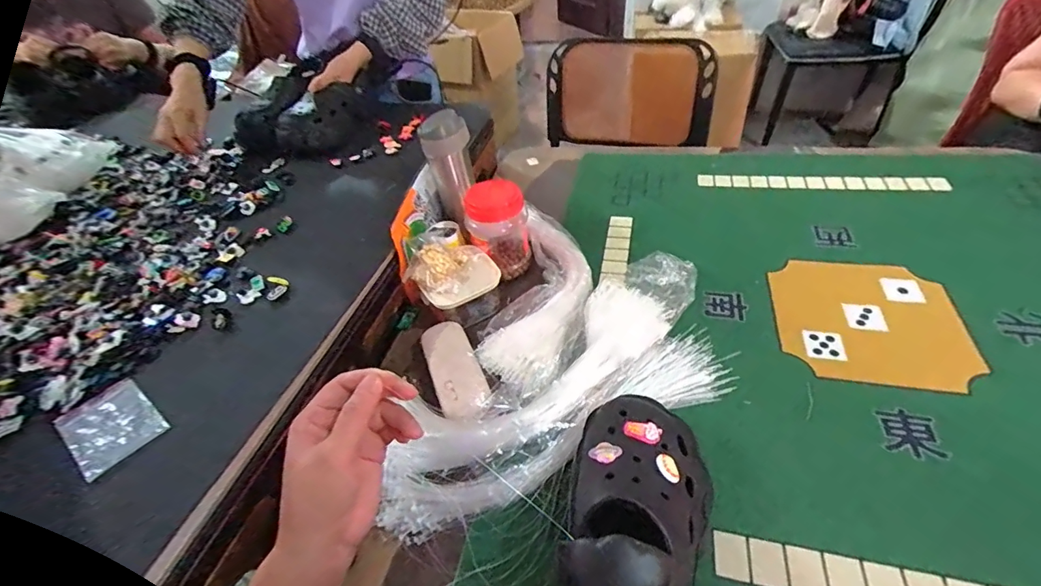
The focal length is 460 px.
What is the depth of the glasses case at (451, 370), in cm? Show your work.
Edge pixels: (437, 324), (472, 416)
True size ~ 12.6 cm
Apparent size = sqrt((472 - 437)**2 + (416 - 324)**2) = 98 px
Depth = focal length * true size / apparent size = 460 * 12.6 / 98 = 59.1 cm
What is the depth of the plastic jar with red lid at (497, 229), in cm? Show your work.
Edge pixels: (490, 178), (505, 280)
True size ~ 15.9 cm
Apparent size = sqrt((505 - 490)**2 + (280 - 178)**2) = 103 px
Depth = focal length * true size / apparent size = 460 * 15.9 / 103 = 71.0 cm
